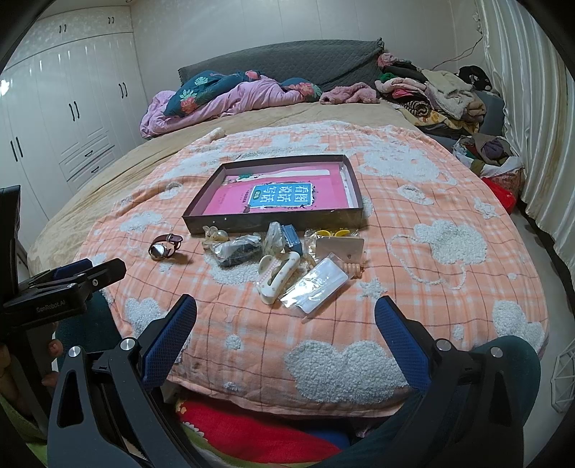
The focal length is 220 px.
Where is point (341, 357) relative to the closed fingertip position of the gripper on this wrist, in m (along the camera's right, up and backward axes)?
(0.061, -0.096, -0.082)

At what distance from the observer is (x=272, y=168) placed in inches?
20.27

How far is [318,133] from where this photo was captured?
0.748m

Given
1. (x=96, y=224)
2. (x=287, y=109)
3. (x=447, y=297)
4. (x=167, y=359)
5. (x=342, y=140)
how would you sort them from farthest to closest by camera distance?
(x=287, y=109) > (x=342, y=140) > (x=96, y=224) > (x=447, y=297) > (x=167, y=359)

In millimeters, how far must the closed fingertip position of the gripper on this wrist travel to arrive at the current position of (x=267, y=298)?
133

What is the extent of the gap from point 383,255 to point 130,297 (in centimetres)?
40.9

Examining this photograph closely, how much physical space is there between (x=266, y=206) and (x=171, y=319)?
33.2 centimetres

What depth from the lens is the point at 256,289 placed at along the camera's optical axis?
283 mm

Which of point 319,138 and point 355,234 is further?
point 319,138

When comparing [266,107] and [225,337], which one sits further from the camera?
[266,107]

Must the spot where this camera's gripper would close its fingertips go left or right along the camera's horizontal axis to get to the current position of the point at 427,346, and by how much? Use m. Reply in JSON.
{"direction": "right", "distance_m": 0.054}

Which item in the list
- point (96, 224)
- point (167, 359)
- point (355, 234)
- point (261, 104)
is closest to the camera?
point (167, 359)

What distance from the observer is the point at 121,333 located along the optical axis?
0.864 ft

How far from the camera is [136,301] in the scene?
0.953 feet

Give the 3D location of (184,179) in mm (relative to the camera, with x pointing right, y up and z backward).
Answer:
(-272, 154, -535)

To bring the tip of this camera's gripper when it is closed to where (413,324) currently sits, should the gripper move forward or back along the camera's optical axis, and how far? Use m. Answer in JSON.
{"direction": "back", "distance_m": 0.049}

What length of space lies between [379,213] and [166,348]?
35.9 cm

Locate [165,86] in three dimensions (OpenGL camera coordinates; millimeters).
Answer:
(-1527, 1894, -2004)

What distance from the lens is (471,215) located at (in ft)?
1.031

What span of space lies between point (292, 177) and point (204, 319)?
353mm

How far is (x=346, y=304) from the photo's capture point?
247 millimetres

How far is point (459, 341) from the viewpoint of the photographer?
0.181m

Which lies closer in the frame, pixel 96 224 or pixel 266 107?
pixel 96 224

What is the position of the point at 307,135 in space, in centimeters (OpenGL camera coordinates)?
(7.9, 36.8, -74.1)

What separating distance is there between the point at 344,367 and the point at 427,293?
140mm

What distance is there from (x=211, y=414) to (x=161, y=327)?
320 mm

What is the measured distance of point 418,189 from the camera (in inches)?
15.73
